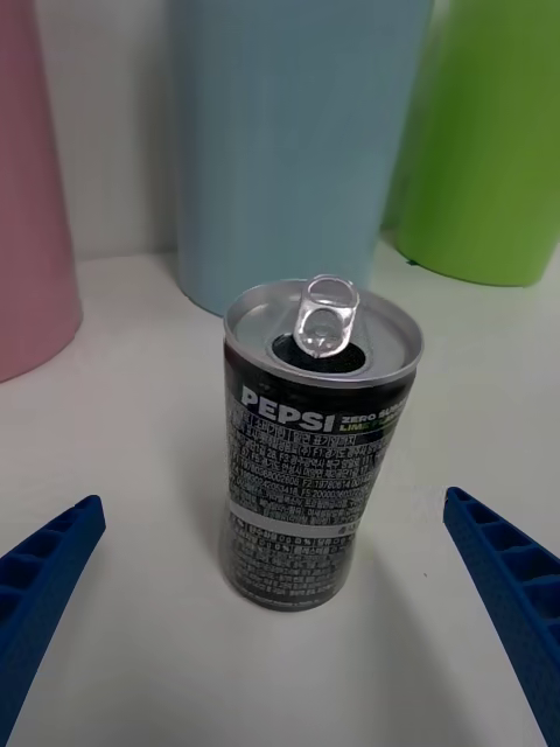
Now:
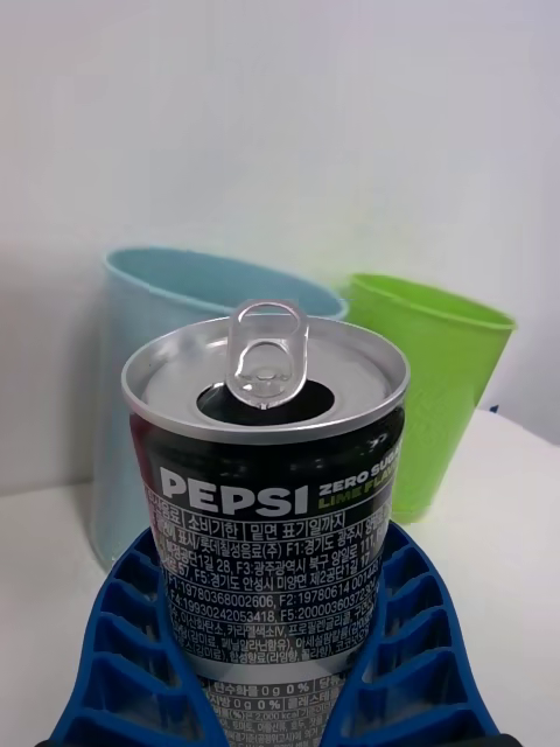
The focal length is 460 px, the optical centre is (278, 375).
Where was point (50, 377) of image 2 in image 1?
[121, 118]
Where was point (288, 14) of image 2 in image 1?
out of view
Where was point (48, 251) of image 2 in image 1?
out of view
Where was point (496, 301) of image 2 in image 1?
out of view
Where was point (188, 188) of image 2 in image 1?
out of view
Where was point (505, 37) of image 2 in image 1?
out of view
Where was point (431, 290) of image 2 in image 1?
out of view
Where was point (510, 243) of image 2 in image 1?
out of view
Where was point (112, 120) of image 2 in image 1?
out of view
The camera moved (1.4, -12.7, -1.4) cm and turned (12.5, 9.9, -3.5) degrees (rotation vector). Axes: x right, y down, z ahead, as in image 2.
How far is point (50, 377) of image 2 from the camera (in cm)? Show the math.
Match in image 1: (121, 118)
Lens distortion: small
Without the rotation = (121, 118) rotated by (-12.5, -9.9, 3.5) degrees = (59, 213)
Disparity in y = 213 - 377 = -164 px
Pixels from centre = 213 - 375 = -162 px
Depth = (focal length * move down - pixels from centre * move ahead) / disparity = (460 * (-12.7) - (-162) * (-1.4)) / (-164) = (-5842 - 226.8) / (-164) = -6068.8 / (-164) = 37.0 cm
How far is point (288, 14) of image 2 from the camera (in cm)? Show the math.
Match in image 1: out of view, so can't triangulate
Depth by eye: about 34.3 cm
